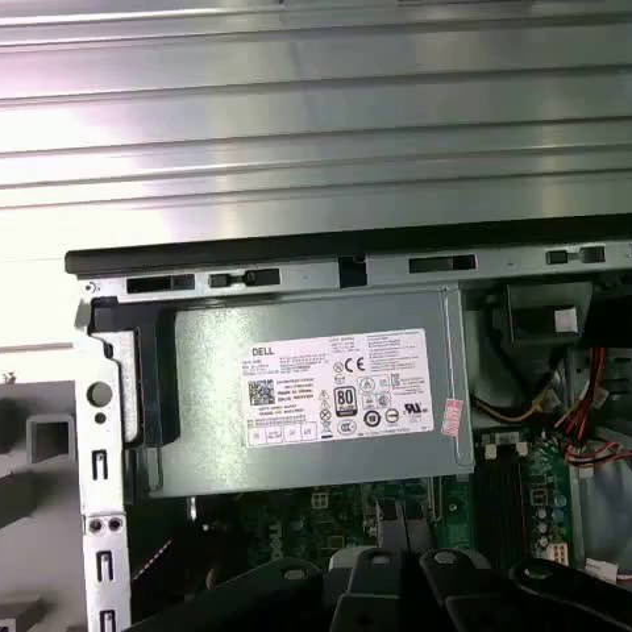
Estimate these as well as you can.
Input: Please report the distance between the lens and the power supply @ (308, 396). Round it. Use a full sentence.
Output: The power supply @ (308, 396) sits 21 centimeters from the camera.
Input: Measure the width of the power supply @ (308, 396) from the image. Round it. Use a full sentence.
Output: From the image, the width of the power supply @ (308, 396) is estimated at 8 centimeters.
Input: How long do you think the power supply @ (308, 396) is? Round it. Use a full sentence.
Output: Judging from the image, the power supply @ (308, 396) is about 12 centimeters long.
